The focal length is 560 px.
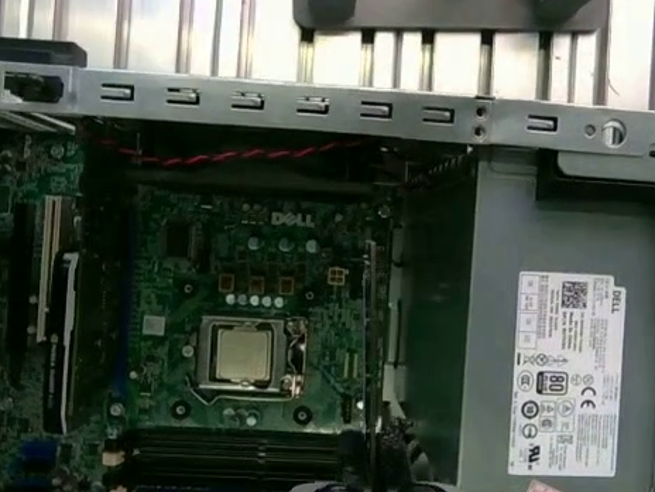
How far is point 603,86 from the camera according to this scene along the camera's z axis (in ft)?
1.21

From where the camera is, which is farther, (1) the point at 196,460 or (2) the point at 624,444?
(1) the point at 196,460

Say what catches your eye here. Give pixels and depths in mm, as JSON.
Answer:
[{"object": "white printed label", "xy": [568, 373], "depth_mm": 214}, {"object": "grey power supply", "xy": [479, 335], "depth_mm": 213}]

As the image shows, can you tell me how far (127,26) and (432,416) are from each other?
0.974ft

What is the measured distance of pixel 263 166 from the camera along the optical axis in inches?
8.07

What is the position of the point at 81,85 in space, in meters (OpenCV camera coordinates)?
(-0.083, -0.054, 0.188)

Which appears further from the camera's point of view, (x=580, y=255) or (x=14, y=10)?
(x=14, y=10)

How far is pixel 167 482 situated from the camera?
34.4 centimetres

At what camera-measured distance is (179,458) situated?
347mm

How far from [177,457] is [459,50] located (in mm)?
315

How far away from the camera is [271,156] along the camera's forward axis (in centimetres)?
20.1

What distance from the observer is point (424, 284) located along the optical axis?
11.53 inches

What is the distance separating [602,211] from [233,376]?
9.04 inches

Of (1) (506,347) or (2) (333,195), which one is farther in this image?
(2) (333,195)

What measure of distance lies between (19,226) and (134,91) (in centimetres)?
19.6

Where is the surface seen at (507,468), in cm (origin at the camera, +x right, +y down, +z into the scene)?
(6.9, 8.5, 21.4)

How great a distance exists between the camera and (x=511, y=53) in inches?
14.36

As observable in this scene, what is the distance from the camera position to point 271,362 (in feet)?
1.14
